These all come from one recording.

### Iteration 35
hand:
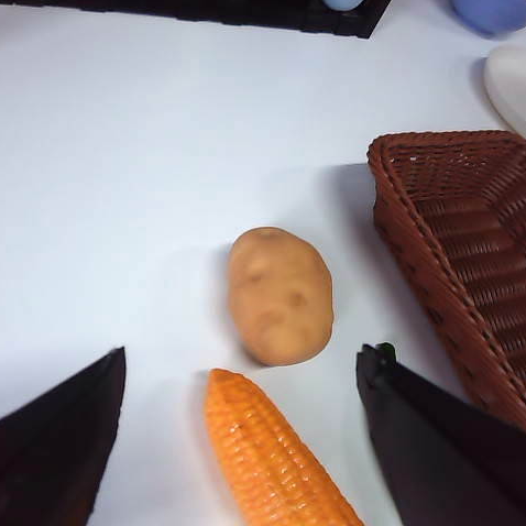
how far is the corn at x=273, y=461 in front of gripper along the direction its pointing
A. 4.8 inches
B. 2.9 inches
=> B. 2.9 inches

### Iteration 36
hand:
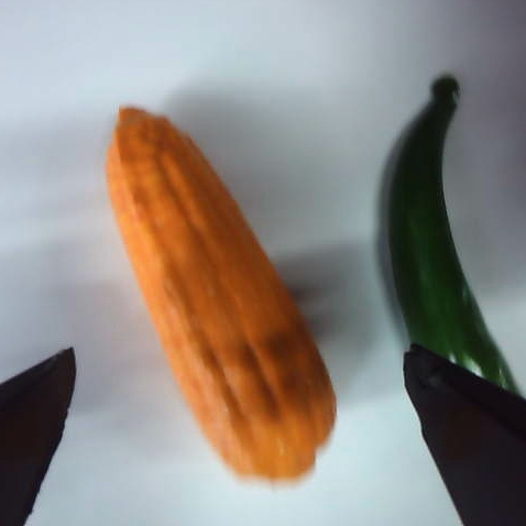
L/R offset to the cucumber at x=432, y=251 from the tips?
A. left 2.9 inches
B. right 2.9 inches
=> B. right 2.9 inches
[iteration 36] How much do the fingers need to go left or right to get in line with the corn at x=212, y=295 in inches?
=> Left 0.3 inches

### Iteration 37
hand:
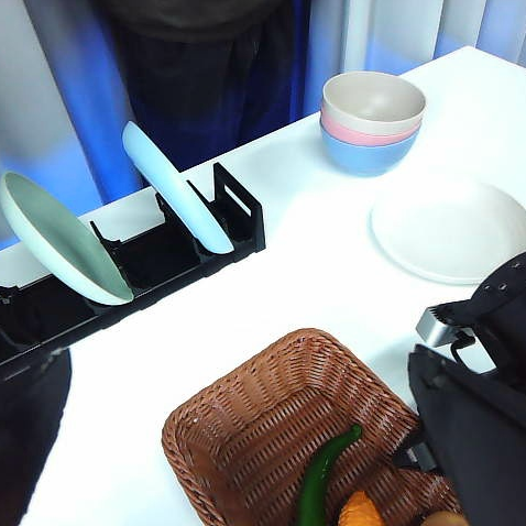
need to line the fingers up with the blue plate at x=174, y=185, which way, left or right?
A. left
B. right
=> A. left
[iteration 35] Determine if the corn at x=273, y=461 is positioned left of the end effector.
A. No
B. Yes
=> A. No
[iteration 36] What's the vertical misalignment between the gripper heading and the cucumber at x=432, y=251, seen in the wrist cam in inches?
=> Up 0.3 inches
